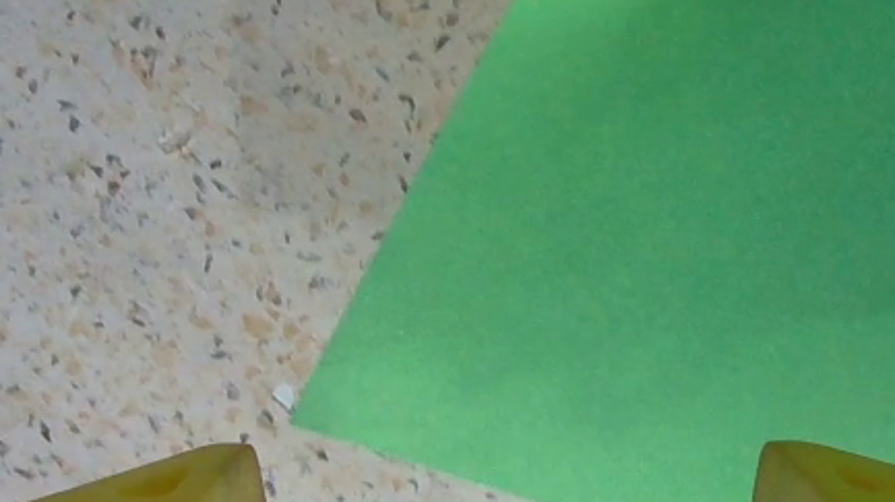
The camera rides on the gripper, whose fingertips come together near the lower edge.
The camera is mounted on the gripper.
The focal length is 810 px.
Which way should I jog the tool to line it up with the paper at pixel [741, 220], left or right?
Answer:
Right.
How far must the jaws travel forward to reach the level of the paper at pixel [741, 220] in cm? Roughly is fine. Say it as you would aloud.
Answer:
Four centimetres.
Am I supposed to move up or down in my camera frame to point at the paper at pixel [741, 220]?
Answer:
Up.
